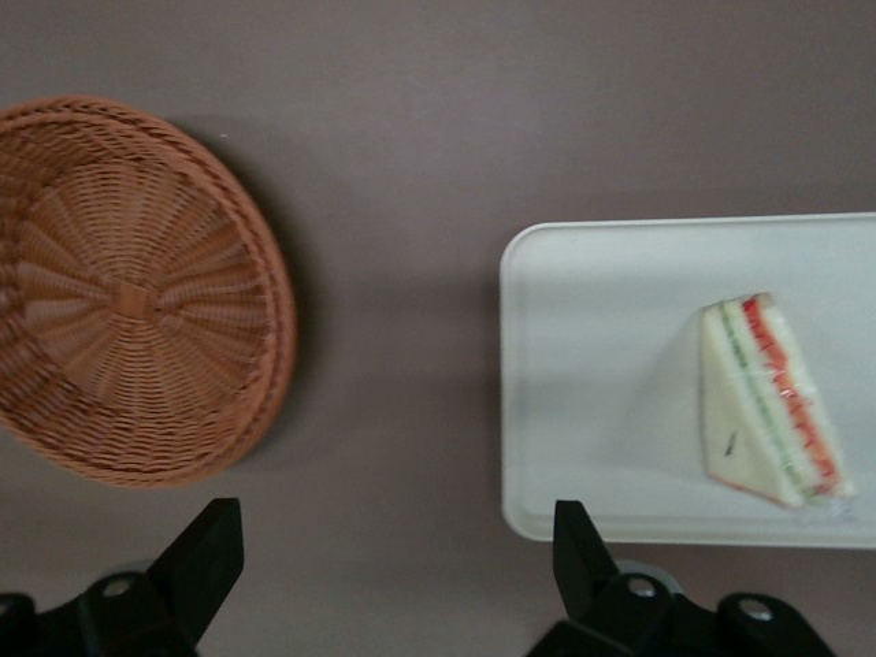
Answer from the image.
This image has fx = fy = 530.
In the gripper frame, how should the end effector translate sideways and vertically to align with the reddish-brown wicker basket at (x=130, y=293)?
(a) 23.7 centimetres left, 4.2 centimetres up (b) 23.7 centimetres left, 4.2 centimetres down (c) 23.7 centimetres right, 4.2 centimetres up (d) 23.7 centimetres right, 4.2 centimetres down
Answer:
a
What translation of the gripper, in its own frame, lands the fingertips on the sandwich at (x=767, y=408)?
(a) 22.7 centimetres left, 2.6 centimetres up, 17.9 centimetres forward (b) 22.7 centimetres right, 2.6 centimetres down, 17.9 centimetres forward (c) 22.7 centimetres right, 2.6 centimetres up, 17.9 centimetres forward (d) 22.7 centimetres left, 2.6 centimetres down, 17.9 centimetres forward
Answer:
b
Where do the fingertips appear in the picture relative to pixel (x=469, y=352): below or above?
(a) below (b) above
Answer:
a
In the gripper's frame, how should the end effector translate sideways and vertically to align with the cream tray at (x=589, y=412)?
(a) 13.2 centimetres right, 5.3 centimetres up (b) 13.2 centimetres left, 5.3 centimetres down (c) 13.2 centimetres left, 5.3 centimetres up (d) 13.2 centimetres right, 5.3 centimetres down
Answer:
d
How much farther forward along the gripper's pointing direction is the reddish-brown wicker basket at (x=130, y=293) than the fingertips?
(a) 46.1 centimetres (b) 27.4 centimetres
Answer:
b
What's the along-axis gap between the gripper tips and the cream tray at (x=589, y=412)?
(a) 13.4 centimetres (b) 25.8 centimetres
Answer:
b
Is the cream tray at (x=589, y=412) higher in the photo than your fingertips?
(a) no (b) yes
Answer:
b
